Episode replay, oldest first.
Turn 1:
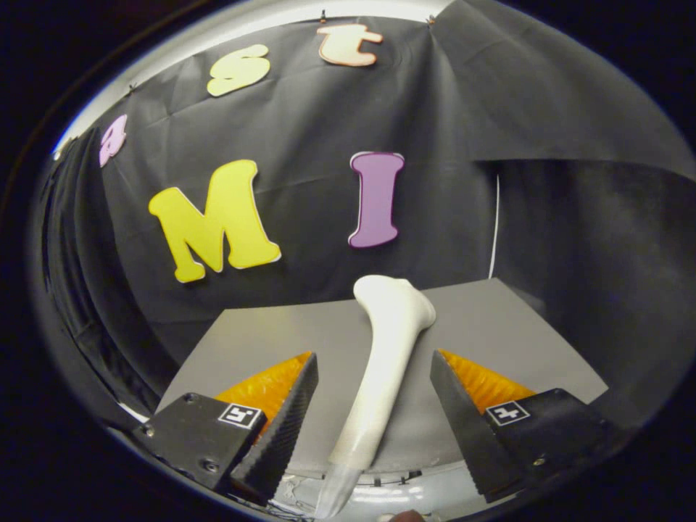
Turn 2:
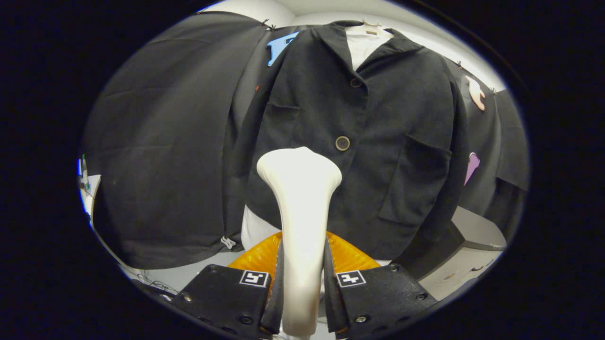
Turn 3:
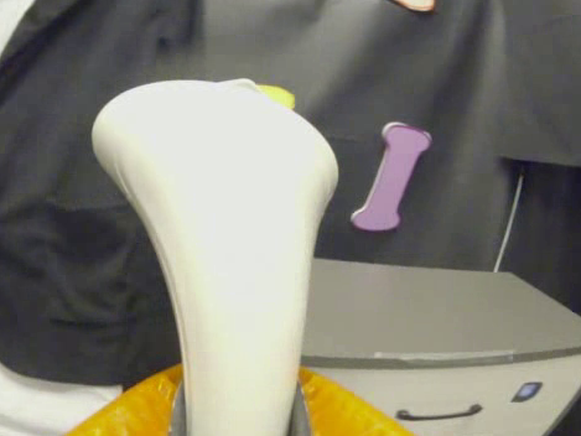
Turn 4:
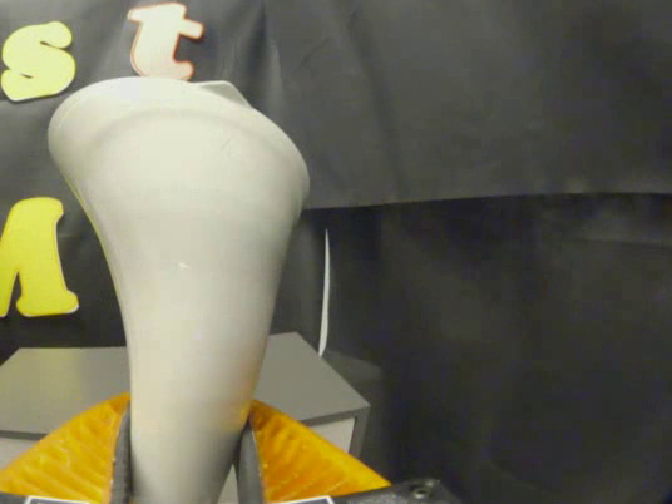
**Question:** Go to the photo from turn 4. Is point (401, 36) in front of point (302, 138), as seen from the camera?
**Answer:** yes

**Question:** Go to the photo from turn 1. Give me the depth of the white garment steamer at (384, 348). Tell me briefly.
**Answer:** Around 213 millimetres.

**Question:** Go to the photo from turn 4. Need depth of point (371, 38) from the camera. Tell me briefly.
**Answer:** Maybe 593 millimetres.

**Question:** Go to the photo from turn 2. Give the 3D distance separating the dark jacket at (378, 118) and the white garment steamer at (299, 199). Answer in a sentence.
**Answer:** I'd say 183 millimetres.

